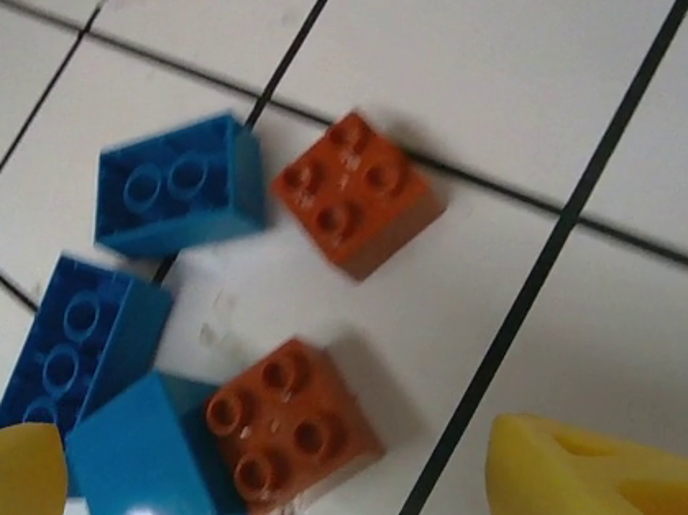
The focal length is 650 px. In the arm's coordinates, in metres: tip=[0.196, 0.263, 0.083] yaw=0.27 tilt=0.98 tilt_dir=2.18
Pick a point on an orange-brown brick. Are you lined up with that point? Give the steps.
Orange-brown brick: at (293, 430)
Spot straight below the gripper: (410, 475)
Gap right in the picture ≈ -0.019 m
Gap up in the picture ≈ 0.009 m
Picture right, in the arm's axes = (cos(yaw), sin(yaw)) = (cos(0.27), sin(0.27)) = (0.964, 0.267)
Picture up, in the arm's axes = (-sin(yaw), cos(yaw)) = (-0.267, 0.964)
Move = gap right × picture right + gap up × picture up = -0.019 × (0.964, 0.267) + 0.009 × (-0.267, 0.964) = (-0.021, 0.004) m
Goal = tip + move = (0.196, 0.263) + (-0.021, 0.004) = (0.175, 0.267) m
Distance to move = √((-0.021)² + 0.004²) = 0.021 m
Lined up (within 0.02 m)? 0.021 ≥ 0.02, so no
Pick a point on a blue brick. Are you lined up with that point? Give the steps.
Blue brick: at (183, 187)
Spot straight below the gripper: (410, 475)
Gap right in the picture ≈ -0.052 m
Gap up in the picture ≈ 0.080 m
Picture right, in the arm's axes = (cos(yaw), sin(yaw)) = (cos(0.27), sin(0.27)) = (0.964, 0.267)
Picture up, in the arm's axes = (-sin(yaw), cos(yaw)) = (-0.267, 0.964)
Move = gap right × picture right + gap up × picture up = -0.052 × (0.964, 0.267) + 0.080 × (-0.267, 0.964) = (-0.071, 0.063) m
Goal = tip + move = (0.196, 0.263) + (-0.071, 0.063) = (0.125, 0.326) m
Distance to move = √((-0.071)² + 0.063²) = 0.095 m
Lined up (within 0.02 m)? 0.095 ≥ 0.02, so no
